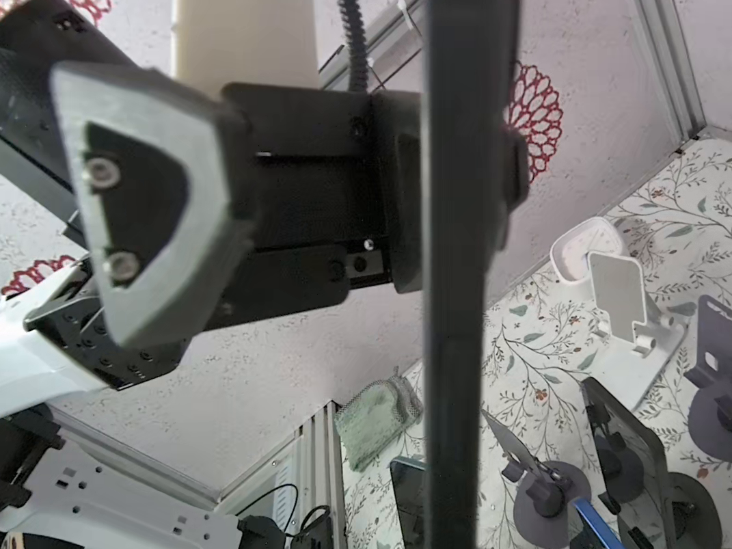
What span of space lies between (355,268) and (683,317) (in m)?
0.46

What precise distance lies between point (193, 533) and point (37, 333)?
0.28m

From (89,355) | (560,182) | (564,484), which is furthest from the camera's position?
(560,182)

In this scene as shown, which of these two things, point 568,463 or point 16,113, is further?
point 568,463

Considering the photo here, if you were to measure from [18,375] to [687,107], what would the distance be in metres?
0.81

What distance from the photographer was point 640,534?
0.31 meters

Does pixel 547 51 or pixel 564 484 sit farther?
pixel 547 51

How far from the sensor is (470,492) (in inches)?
2.35

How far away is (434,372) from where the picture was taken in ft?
0.18

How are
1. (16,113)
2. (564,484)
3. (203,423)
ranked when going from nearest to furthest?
(16,113)
(564,484)
(203,423)

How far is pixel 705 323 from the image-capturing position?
0.33 metres

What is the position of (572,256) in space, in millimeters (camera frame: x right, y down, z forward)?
(282, -24, 587)

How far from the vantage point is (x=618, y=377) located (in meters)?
0.46

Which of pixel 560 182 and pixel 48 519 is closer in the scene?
pixel 48 519

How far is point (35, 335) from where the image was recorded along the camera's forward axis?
27.4cm

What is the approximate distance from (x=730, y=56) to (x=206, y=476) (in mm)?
1028

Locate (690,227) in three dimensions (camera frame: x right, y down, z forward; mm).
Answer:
(410, -57, 522)

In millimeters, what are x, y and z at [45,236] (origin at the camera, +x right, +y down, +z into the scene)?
(-405, -41, 689)

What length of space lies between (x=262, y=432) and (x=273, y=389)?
0.10 m

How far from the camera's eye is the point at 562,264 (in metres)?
0.60

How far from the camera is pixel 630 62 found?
0.63 meters

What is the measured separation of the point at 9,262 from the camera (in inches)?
27.64

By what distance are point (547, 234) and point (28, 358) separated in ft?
2.18
